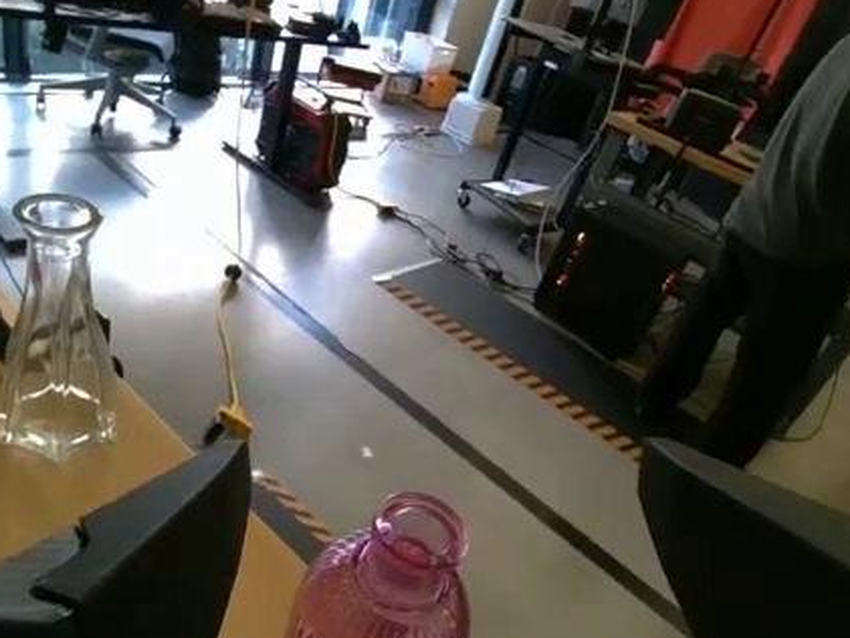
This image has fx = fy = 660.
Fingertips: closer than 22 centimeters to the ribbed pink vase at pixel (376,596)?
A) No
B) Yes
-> B) Yes
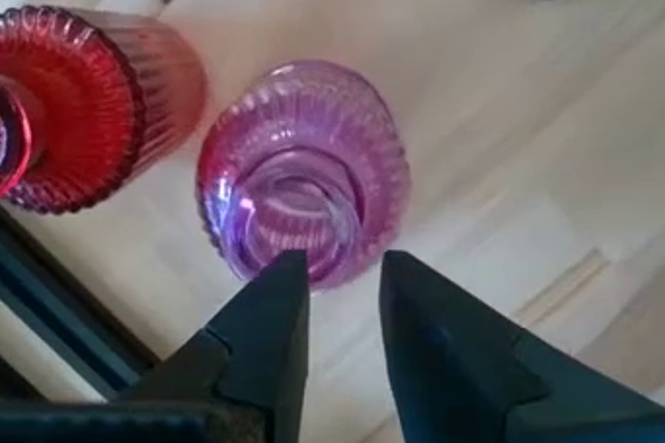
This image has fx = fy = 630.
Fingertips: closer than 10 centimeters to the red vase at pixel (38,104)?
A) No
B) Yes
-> B) Yes
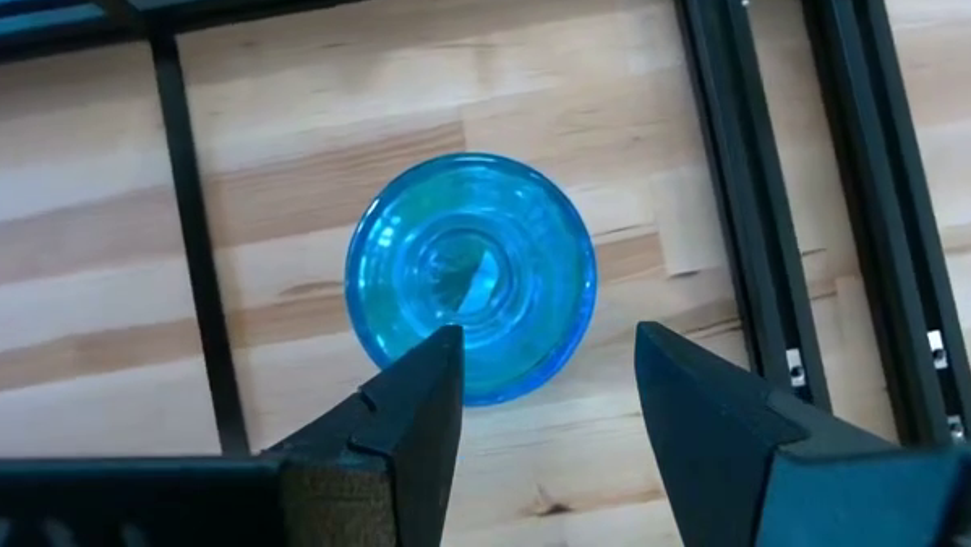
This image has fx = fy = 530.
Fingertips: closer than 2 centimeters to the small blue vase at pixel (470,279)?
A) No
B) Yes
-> A) No
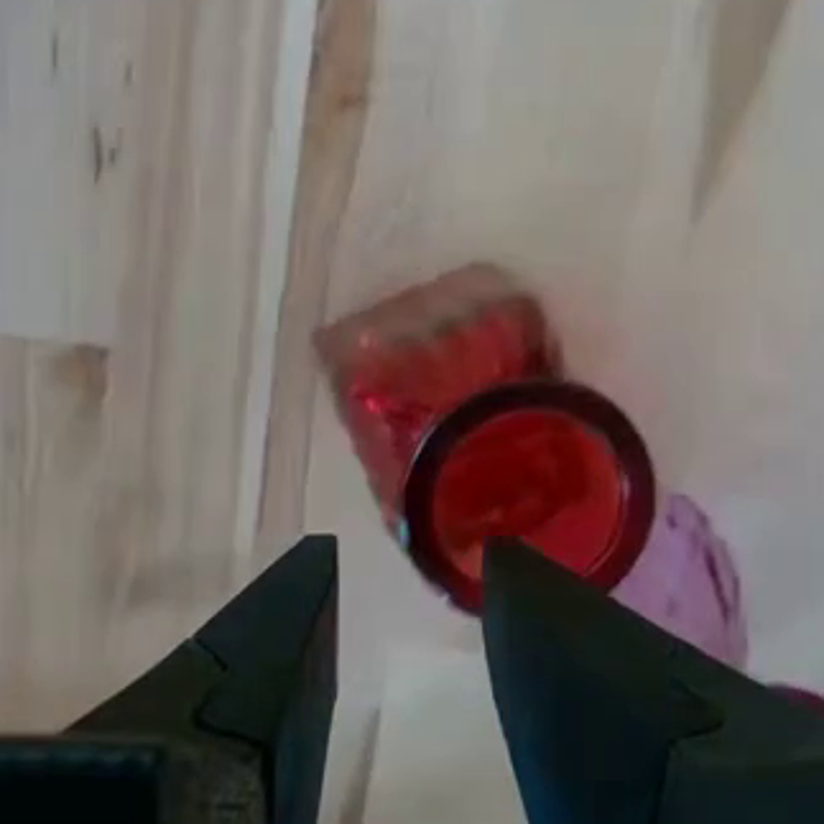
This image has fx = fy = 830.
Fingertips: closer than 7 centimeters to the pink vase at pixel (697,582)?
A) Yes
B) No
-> B) No
